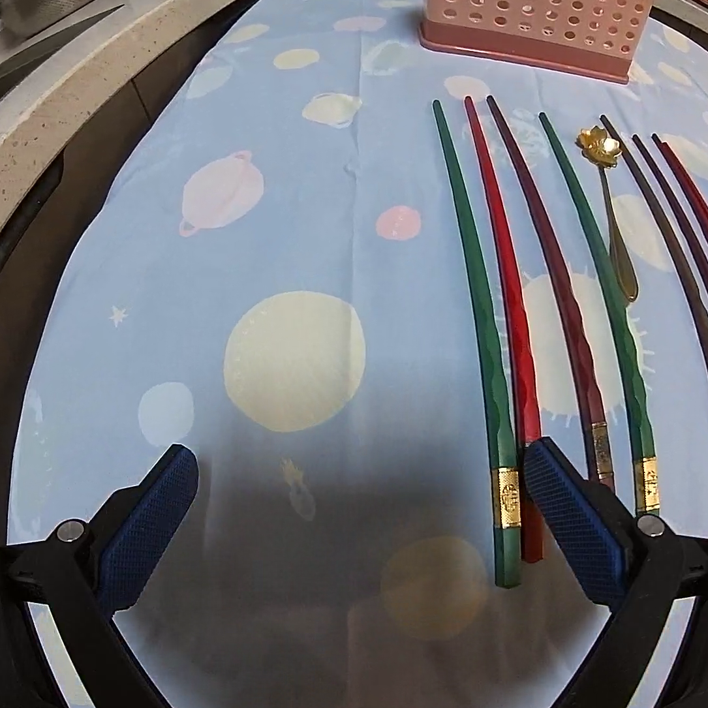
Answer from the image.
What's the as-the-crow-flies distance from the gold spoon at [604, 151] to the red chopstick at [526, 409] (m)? 0.158
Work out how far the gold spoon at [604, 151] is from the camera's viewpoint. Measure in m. 0.178
